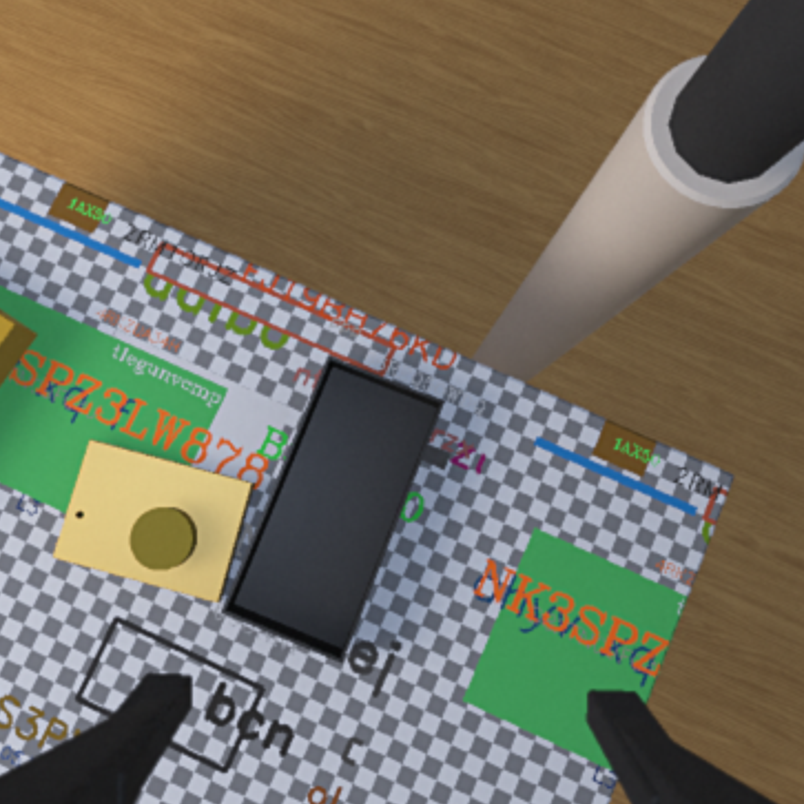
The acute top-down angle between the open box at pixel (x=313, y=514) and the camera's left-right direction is 68 degrees.
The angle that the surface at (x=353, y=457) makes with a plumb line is 90 degrees.
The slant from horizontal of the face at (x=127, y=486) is 0 degrees.
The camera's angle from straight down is 8 degrees.
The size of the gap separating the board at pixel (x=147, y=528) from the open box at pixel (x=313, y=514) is 5 mm.
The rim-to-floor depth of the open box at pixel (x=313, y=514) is 20 mm.
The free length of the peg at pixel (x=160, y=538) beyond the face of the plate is 9 mm.
